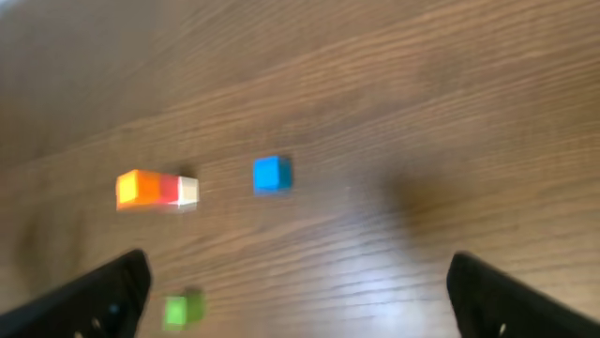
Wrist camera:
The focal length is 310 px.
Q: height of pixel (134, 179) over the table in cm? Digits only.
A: 7.5
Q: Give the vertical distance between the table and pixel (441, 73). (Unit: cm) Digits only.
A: 0.0
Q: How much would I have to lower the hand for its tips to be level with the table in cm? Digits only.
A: 17.0
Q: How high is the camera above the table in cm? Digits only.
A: 26.4
